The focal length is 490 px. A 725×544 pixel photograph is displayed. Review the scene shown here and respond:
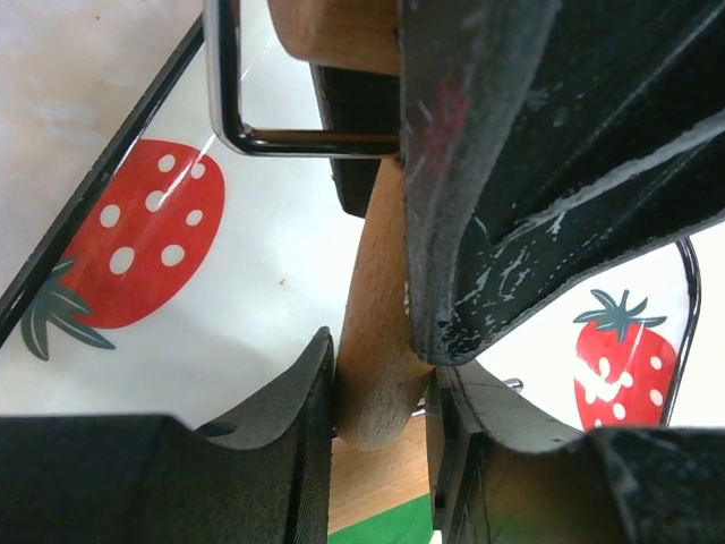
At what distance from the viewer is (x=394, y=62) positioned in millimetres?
66

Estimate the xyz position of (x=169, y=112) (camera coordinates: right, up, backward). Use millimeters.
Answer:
(-68, 56, -177)

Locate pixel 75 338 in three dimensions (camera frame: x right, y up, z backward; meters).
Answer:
(-0.092, -0.021, -0.161)

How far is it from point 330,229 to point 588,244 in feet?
0.429

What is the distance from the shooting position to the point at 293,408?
0.280 feet

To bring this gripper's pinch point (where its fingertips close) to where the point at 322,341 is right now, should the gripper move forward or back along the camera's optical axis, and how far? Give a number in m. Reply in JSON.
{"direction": "back", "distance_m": 0.019}

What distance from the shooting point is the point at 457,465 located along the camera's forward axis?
0.082 m

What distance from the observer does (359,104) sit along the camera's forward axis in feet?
0.277

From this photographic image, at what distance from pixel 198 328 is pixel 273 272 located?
33 millimetres

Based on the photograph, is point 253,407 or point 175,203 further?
point 175,203

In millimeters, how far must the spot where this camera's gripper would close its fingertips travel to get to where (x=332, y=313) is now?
48

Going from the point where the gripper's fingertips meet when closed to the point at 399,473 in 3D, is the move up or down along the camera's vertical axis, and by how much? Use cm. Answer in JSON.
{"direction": "down", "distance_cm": 4.5}

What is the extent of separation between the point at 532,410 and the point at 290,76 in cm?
15.9

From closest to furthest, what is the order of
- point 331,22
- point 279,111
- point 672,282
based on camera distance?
point 331,22 → point 279,111 → point 672,282

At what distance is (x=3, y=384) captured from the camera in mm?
154

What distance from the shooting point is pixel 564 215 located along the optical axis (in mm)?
66

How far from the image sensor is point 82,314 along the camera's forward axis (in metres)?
0.162

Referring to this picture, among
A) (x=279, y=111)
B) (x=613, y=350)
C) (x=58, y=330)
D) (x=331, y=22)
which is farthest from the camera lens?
(x=613, y=350)

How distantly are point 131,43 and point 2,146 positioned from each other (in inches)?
2.14

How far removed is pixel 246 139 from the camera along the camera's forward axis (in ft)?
0.255

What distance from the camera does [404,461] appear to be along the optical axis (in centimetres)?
15.5

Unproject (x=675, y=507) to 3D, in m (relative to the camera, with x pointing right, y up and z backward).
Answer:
(0.020, -0.015, -0.030)

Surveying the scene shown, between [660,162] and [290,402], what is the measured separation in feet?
0.228

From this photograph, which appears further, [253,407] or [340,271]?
[340,271]

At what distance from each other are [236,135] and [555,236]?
0.051 metres

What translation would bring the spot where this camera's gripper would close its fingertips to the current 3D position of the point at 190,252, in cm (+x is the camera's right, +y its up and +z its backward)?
(-6.9, 2.6, -2.7)
